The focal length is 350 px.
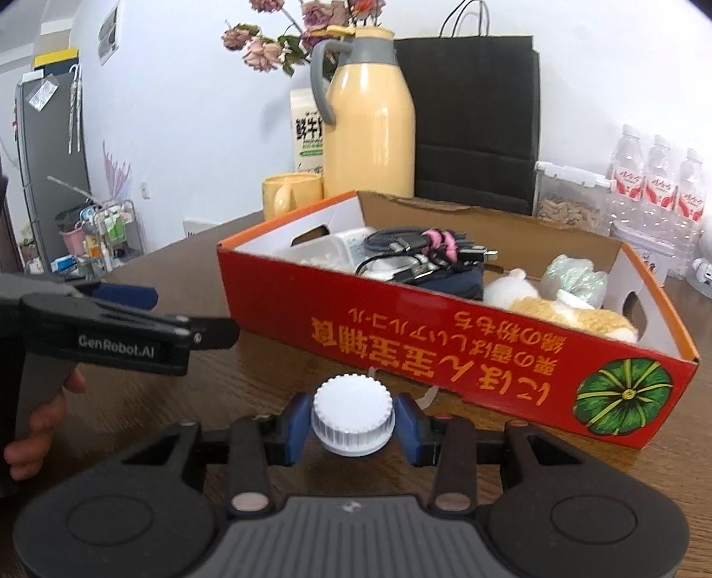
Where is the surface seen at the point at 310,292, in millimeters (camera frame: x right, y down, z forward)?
(-28, 2, 213)

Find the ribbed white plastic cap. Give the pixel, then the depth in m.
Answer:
(353, 415), 0.132 m

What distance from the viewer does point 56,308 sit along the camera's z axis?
98 millimetres

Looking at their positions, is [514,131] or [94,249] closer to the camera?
[514,131]

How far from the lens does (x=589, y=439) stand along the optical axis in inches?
6.24

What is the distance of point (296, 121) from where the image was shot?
1.845 ft

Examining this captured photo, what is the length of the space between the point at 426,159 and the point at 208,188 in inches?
33.71

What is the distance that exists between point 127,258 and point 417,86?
5.776 ft

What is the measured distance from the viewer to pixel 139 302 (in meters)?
0.232

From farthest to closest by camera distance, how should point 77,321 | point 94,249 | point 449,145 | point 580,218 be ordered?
point 94,249
point 449,145
point 580,218
point 77,321

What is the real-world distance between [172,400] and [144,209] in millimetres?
1657

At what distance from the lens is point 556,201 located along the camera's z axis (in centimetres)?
42.8

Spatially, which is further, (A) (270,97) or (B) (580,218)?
(A) (270,97)

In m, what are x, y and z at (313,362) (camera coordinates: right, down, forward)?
(-0.030, 0.050, 0.234)

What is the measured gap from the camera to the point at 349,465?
15.9 centimetres

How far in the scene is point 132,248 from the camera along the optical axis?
5.317ft

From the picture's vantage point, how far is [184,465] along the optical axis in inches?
2.44

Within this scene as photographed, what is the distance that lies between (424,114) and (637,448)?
0.544 meters
